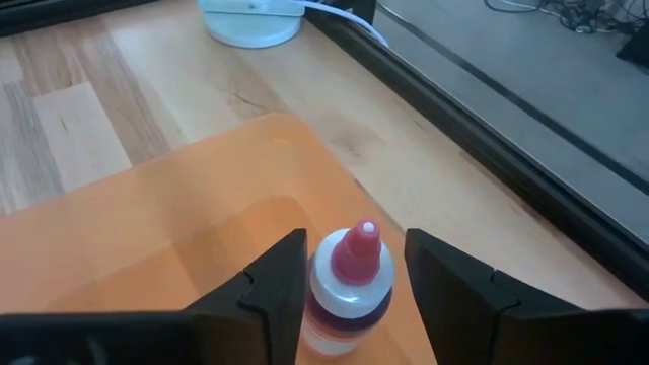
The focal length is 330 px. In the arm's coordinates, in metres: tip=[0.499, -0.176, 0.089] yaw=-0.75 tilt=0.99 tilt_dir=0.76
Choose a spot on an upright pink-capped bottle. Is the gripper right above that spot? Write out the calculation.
Upright pink-capped bottle: at (349, 282)
Where the gripper would land: (357, 239)
Offset right in the image: about -0.003 m
Offset up in the image: about -0.014 m
Image right, in the arm's axes = (cos(yaw), sin(yaw)) = (cos(-0.75), sin(-0.75)) = (0.732, -0.682)
Image up, in the arm's axes = (-sin(yaw), cos(yaw)) = (0.682, 0.732)
Move = offset right * image right + offset up * image up = -0.003 * (0.732, -0.682) + (-0.014) * (0.682, 0.732) = (-0.012, -0.008) m
New position = tip + move = (0.499, -0.176) + (-0.012, -0.008) = (0.487, -0.184) m
Distance to move = sqrt((-0.012)^2 + (-0.008)^2) = 0.014 m
Lined up (within 0.02 m)? 0.014 < 0.02, so yes
